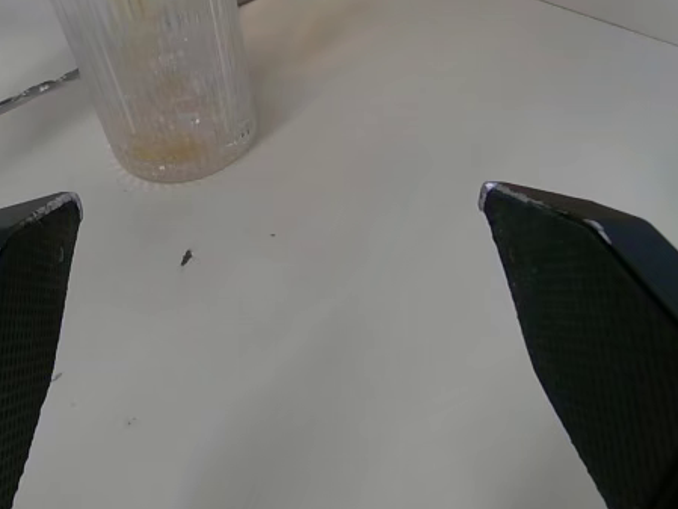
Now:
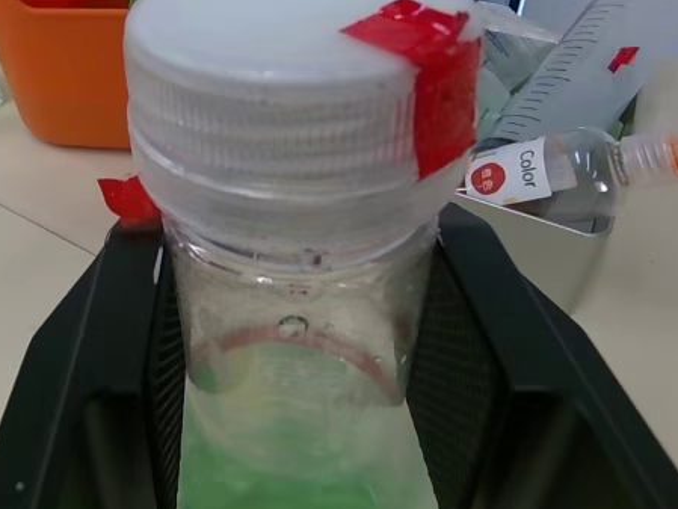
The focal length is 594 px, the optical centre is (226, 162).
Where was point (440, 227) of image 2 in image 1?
out of view
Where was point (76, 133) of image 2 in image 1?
out of view
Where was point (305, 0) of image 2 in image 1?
out of view
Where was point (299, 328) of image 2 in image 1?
out of view
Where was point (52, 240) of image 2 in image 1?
out of view
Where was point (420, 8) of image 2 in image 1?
moved
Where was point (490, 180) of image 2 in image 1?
out of view
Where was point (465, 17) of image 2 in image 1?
out of view
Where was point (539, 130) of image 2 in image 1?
out of view
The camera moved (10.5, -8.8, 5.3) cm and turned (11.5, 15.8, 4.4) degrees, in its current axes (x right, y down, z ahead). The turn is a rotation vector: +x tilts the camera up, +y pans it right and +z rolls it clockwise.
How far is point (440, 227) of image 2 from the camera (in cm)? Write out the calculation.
In image 1: out of view, so can't triangulate
Estimated depth ≈ 7.3 cm
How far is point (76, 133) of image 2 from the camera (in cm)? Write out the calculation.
In image 1: out of view, so can't triangulate
Estimated depth ≈ 37.1 cm
